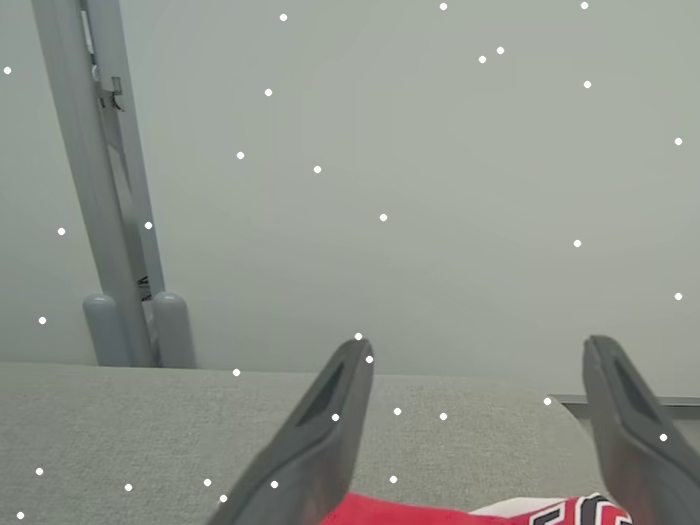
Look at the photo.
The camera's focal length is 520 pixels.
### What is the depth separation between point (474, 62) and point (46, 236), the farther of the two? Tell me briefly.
From the viewpoint, point (46, 236) is farther than point (474, 62) by approximately 5.1 inches.

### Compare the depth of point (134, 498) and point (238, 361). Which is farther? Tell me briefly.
Depth comparison of point (134, 498) and point (238, 361): the farther is point (238, 361).

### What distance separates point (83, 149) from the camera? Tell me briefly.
Point (83, 149) lies at roughly 25.9 inches from the camera.

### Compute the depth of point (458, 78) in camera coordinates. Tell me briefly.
The z-distance from the camera to point (458, 78) is 23.2 inches.

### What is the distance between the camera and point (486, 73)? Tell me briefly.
Measured from the camera, point (486, 73) is 22.9 inches away.

